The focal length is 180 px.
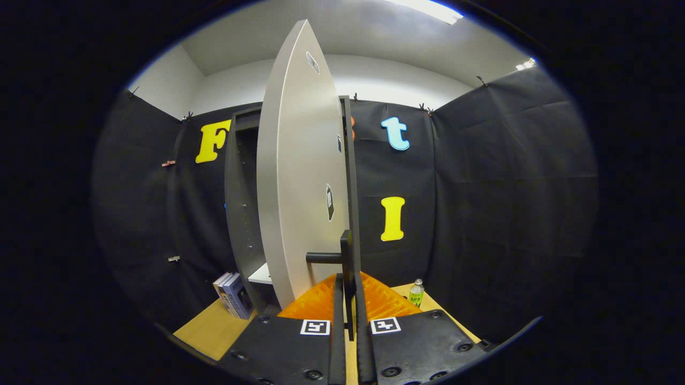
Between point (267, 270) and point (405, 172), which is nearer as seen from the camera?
point (267, 270)

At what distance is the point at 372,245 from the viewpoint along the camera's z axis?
3.732 ft

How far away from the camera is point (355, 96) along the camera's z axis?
107.4 centimetres

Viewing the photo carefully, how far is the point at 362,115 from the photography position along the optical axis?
1068mm

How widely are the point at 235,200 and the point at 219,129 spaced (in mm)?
726

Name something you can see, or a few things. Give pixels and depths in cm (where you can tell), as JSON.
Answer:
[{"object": "cabinet door", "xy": [299, 176]}, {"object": "shoe cabinet", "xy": [242, 203], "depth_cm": 48.9}, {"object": "dark handle", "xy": [342, 258]}]

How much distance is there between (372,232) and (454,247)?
0.596 metres

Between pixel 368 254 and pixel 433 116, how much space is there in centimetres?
131.0

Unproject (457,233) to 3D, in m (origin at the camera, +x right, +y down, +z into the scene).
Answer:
(0.736, 0.258, 0.981)

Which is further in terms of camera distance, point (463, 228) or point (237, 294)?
point (463, 228)

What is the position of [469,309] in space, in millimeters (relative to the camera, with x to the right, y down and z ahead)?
(813, 836, 706)

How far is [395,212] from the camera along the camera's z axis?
115.3cm

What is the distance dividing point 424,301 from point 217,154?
148.4 centimetres

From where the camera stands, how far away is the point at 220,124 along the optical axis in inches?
30.30

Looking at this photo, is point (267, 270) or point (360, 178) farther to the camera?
point (360, 178)

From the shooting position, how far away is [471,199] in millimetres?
870

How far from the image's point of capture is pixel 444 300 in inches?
39.12

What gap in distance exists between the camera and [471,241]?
2.791 ft
